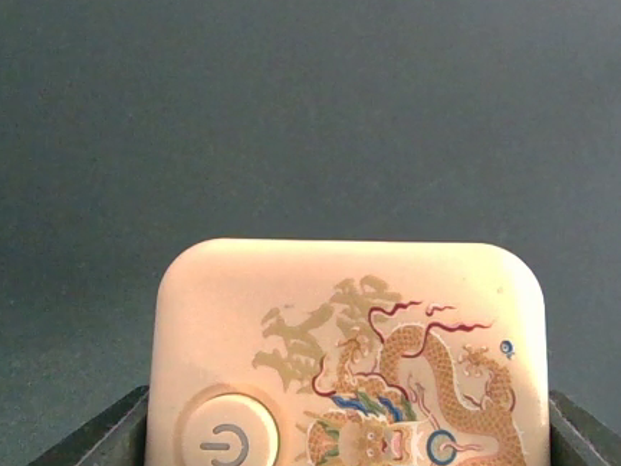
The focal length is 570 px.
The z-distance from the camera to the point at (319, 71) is 0.251 meters.
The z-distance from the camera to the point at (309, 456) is 0.077 meters.
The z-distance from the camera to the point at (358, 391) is 0.079 meters.
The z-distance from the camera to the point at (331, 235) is 0.232 meters.
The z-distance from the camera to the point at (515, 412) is 0.078 meters.
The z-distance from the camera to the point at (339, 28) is 0.266 meters.
